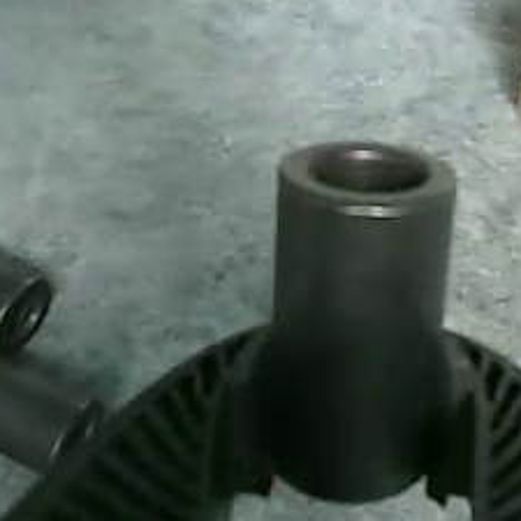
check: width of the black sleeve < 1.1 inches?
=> yes
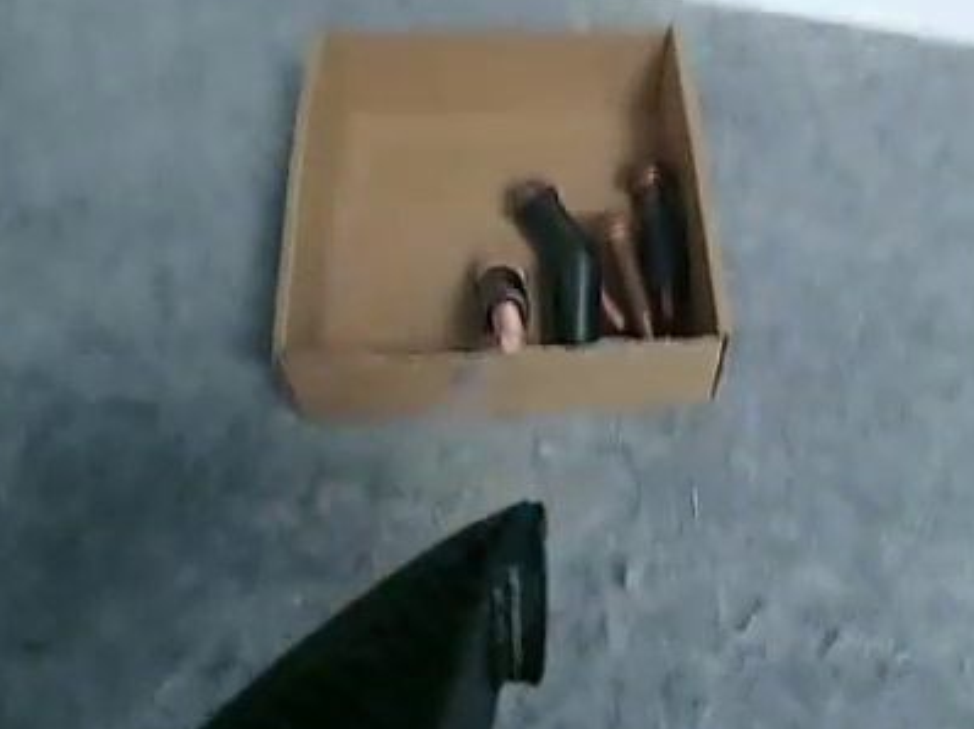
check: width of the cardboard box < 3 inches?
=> no
